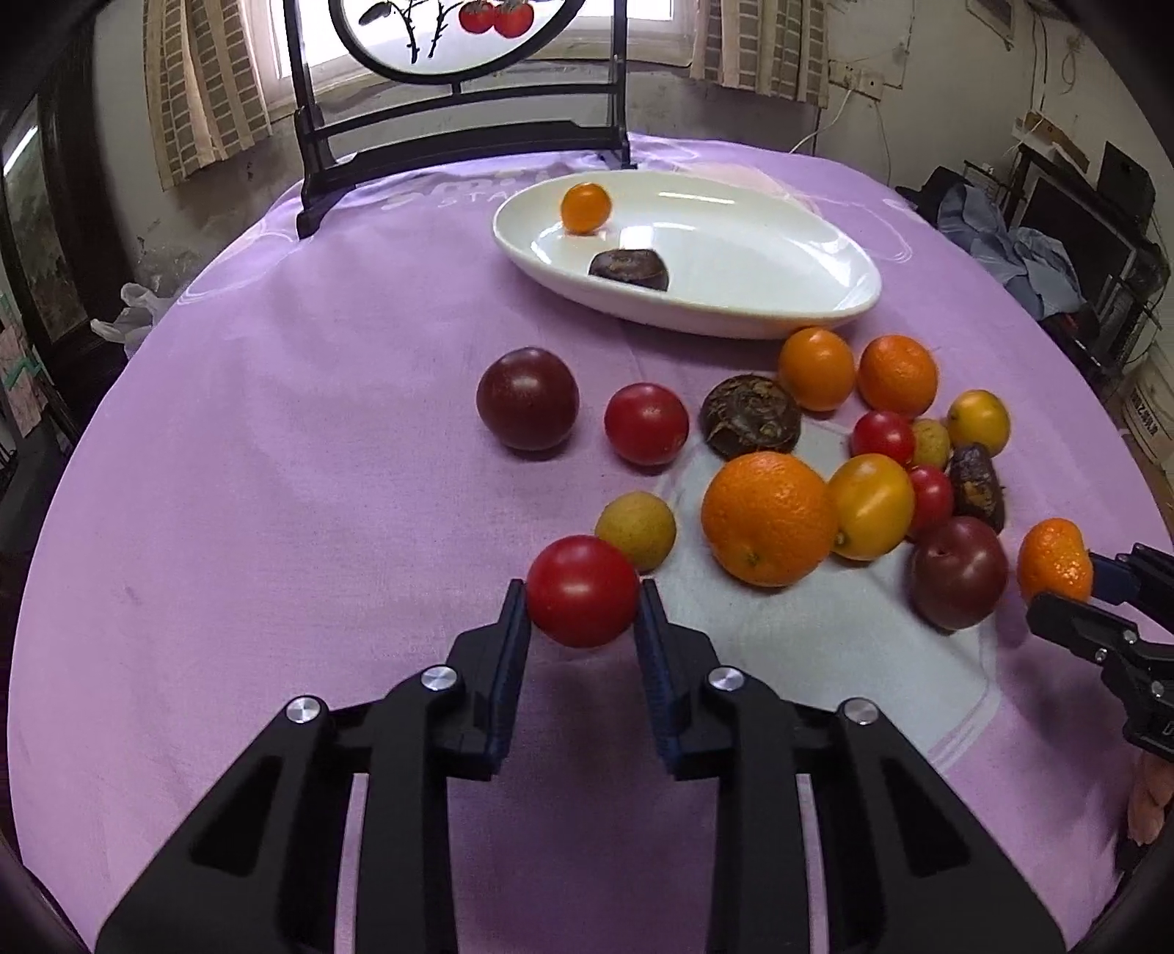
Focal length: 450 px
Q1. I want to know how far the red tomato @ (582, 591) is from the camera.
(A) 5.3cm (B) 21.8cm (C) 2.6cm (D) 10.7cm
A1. (D)

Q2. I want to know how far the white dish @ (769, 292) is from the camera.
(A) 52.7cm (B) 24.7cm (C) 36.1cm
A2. (B)

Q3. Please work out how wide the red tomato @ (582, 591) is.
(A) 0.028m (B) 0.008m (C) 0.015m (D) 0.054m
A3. (A)

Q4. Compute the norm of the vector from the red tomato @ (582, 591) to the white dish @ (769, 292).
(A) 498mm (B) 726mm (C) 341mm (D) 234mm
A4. (D)

